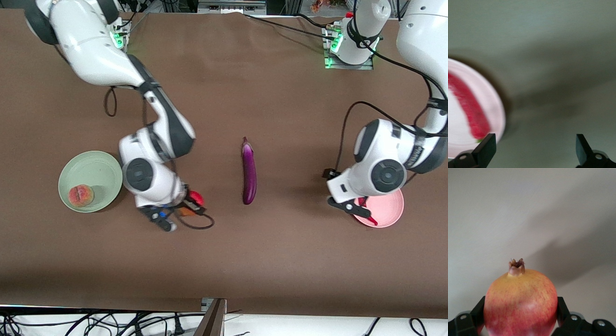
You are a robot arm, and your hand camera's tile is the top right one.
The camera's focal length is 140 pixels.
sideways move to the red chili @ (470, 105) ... left 11.4 cm
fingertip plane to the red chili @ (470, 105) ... 6.2 cm
